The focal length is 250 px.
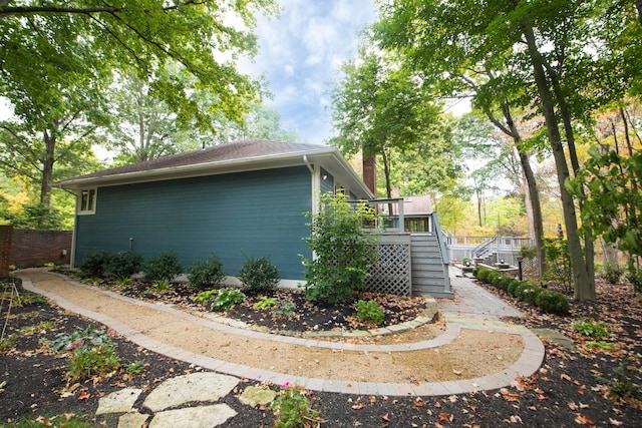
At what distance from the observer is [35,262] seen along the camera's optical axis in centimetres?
984

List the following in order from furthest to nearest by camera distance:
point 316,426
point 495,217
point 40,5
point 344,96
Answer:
point 495,217, point 344,96, point 40,5, point 316,426

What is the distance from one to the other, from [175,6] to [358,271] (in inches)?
288

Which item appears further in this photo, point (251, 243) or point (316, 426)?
point (251, 243)

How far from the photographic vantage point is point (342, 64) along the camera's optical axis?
1394 centimetres

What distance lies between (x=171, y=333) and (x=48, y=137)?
1662cm

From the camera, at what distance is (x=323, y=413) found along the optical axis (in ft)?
6.38

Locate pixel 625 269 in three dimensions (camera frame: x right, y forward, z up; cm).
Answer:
(1027, 839, -186)

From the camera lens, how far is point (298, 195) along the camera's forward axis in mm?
6312

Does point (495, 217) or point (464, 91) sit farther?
point (495, 217)

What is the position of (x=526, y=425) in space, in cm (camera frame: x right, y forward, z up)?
(155, 188, -160)

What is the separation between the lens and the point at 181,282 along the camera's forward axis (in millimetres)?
7168

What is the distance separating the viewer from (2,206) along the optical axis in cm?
1364

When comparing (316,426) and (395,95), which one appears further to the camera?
(395,95)

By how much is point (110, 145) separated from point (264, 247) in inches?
616

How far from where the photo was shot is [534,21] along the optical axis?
5242 millimetres

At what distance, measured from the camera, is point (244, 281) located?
18.5 ft

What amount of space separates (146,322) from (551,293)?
24.3ft

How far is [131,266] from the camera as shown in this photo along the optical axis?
280 inches

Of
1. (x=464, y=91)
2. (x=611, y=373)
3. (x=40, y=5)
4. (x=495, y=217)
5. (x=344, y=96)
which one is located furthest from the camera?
(x=495, y=217)

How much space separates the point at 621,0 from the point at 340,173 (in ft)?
23.2

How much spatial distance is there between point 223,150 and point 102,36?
383cm

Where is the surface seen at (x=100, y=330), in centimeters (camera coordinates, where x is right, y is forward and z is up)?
(-306, 346, -162)
